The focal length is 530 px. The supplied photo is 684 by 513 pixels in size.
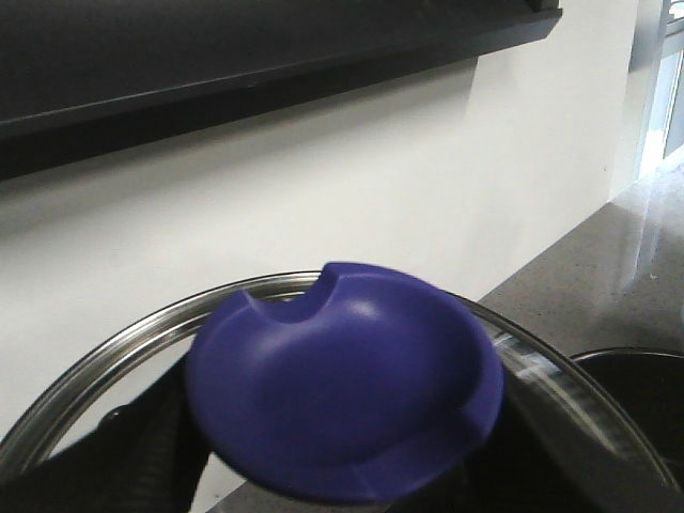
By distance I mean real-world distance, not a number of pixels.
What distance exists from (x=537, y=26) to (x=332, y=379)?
397 mm

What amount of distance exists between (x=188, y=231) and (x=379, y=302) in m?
0.23

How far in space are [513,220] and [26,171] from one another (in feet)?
1.78

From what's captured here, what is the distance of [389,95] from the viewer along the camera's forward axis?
0.42m

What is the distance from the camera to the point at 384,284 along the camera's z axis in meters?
0.12

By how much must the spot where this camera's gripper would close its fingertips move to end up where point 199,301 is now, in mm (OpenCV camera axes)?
(-49, -10, 65)

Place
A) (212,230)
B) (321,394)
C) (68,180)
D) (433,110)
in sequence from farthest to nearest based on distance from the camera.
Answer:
(433,110) → (212,230) → (68,180) → (321,394)

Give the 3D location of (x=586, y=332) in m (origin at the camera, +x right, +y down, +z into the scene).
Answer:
(0.256, 0.103, 0.559)

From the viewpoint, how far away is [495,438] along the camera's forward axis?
11.0cm

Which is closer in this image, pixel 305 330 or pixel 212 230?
pixel 305 330

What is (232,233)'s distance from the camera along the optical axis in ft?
1.14

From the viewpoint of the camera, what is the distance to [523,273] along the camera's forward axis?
67.1cm

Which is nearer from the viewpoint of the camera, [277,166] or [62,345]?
[62,345]

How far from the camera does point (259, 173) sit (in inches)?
13.82

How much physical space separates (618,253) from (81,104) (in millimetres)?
680

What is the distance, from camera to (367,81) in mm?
317

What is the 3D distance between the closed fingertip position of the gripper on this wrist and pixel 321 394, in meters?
0.01

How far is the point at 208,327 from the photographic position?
0.357 ft

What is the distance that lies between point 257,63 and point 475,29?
0.596 ft

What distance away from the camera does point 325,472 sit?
0.09 meters

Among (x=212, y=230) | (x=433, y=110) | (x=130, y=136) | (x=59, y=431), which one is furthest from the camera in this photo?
(x=433, y=110)

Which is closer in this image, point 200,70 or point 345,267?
point 345,267

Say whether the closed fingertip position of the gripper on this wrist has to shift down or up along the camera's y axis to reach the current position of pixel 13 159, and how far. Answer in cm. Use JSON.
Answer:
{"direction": "up", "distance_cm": 6.1}

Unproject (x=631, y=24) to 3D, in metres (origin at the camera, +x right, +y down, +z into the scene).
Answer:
(0.394, -0.288, 0.726)

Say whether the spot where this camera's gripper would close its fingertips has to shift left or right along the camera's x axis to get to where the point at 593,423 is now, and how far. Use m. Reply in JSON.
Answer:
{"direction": "right", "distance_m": 0.040}

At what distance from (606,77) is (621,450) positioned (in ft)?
2.45

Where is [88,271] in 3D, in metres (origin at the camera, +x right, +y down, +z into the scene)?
(-0.137, 0.020, 0.287)
